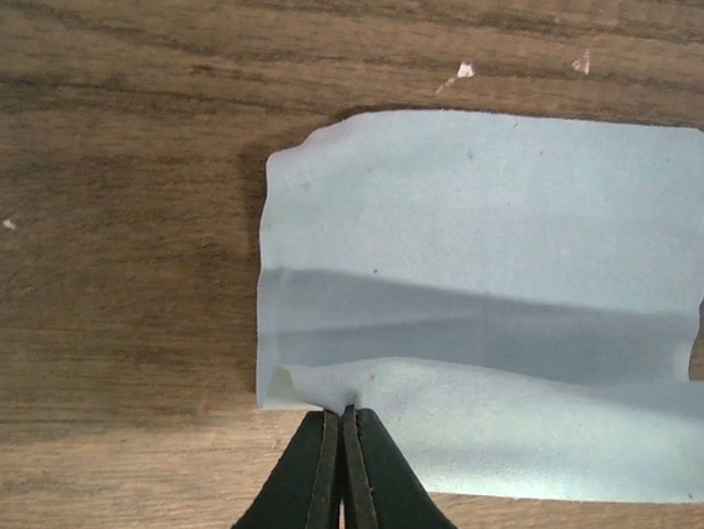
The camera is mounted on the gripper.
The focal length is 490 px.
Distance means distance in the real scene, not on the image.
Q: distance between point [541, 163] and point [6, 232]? 13.0 centimetres
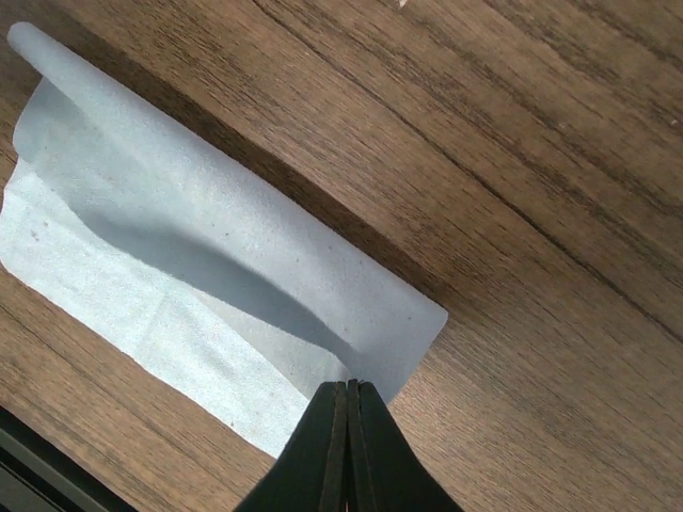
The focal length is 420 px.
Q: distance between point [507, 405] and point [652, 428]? 3.8 centimetres
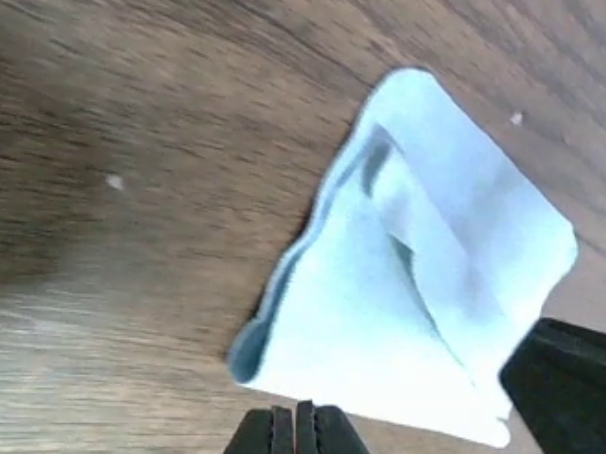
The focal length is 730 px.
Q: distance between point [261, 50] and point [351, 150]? 3.2 centimetres
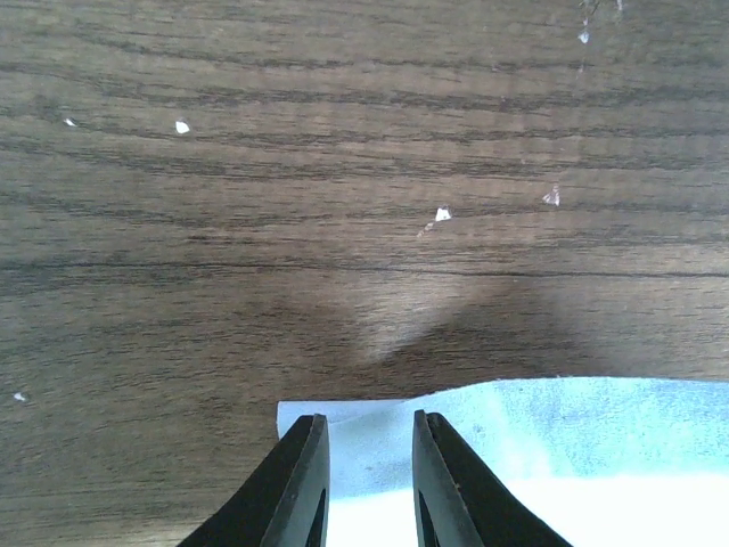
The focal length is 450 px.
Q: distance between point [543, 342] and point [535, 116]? 6.4 centimetres
